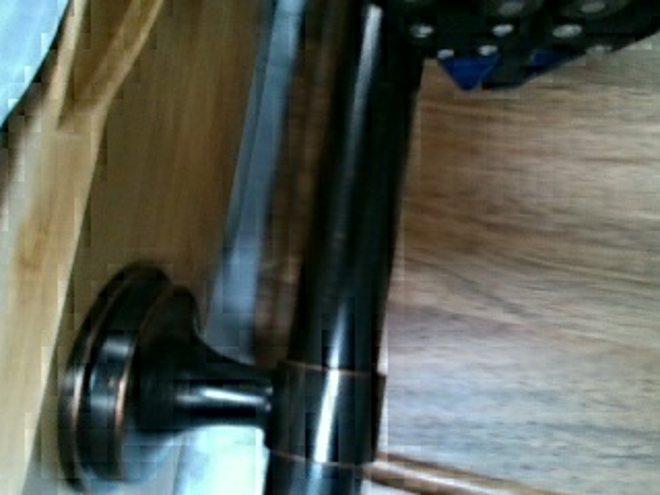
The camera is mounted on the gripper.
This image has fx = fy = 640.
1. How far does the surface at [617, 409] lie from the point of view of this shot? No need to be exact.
20 cm
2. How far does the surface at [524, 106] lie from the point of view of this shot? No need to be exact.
22 cm
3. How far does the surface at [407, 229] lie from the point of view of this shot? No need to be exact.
22 cm
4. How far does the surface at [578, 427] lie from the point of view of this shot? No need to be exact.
20 cm
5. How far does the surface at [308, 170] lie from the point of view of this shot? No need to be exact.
22 cm
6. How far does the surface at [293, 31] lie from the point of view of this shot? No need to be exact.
23 cm
